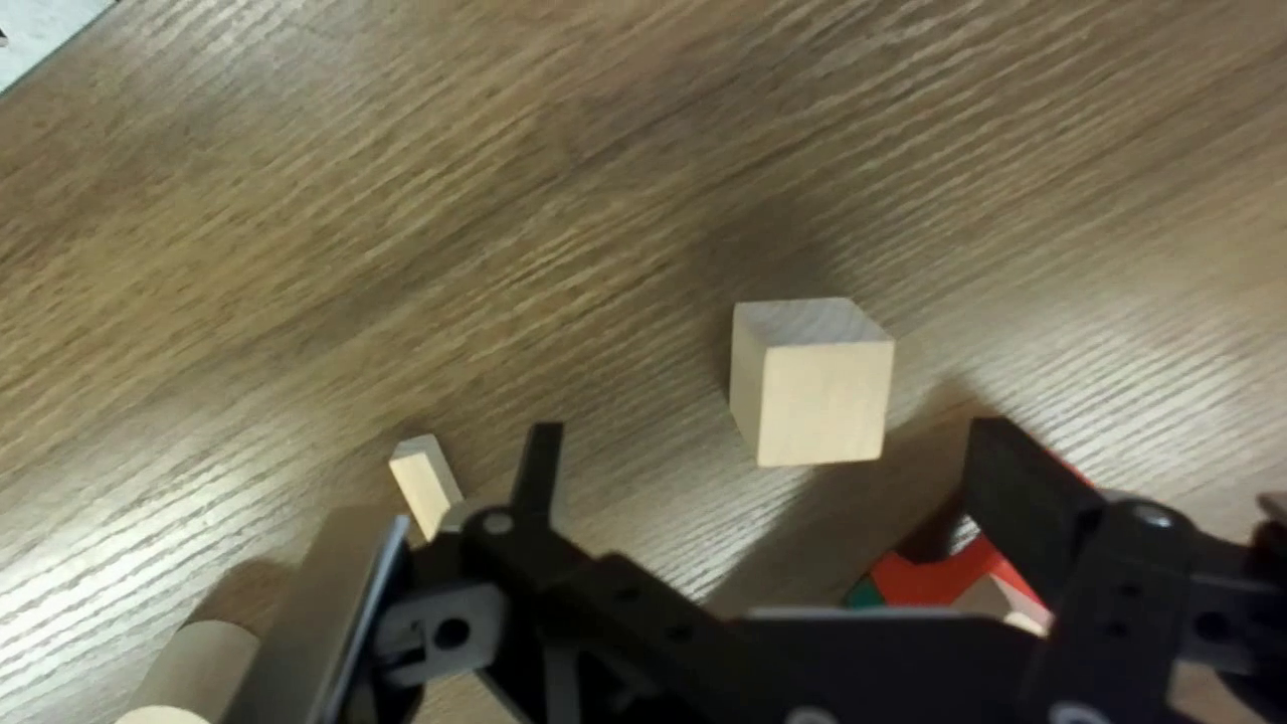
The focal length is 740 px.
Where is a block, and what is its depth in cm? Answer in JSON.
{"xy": [824, 403], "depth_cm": 16.3}
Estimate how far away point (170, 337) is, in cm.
17.8
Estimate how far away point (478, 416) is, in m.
0.19
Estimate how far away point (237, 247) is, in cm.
17.0
